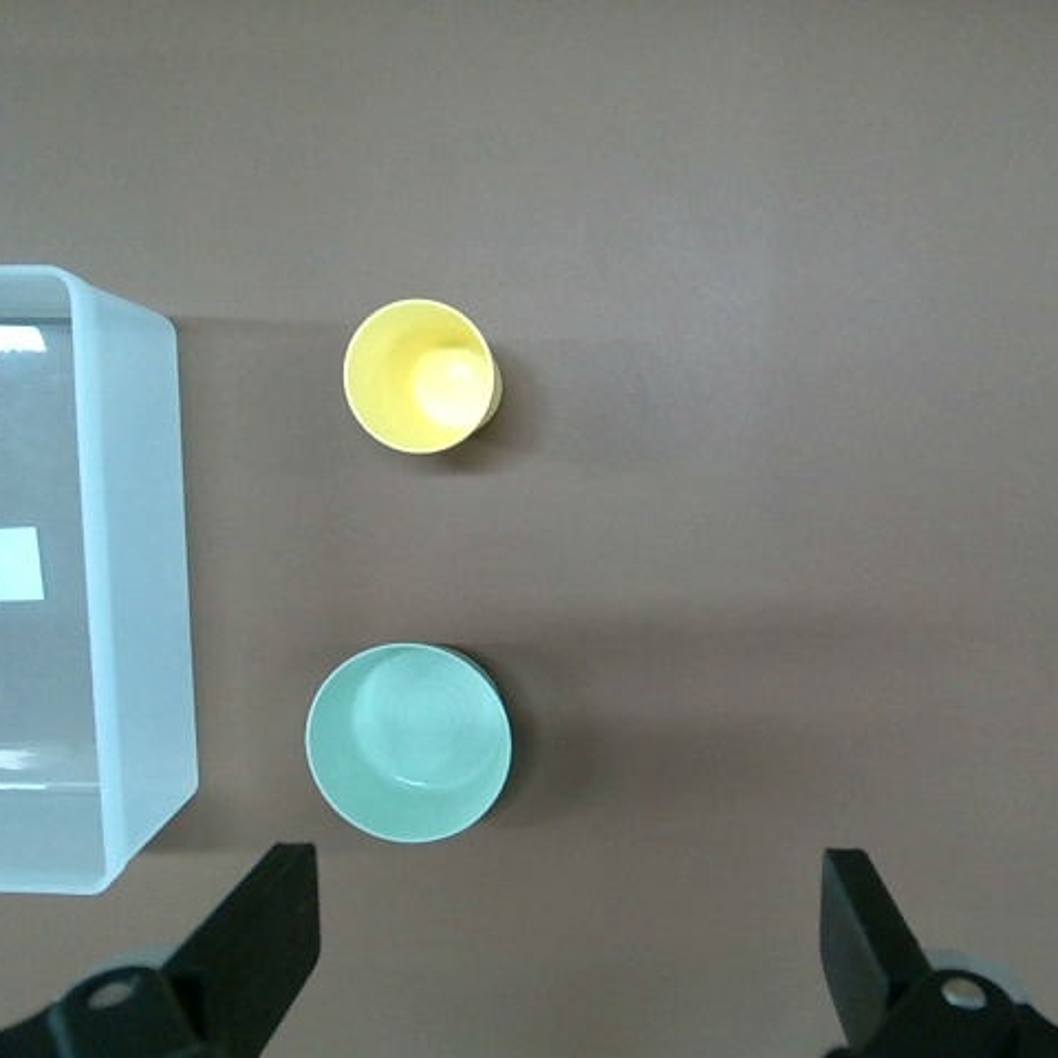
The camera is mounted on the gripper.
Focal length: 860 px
the cup grip opening:
3 inches
measured depth of the cup:
20 inches
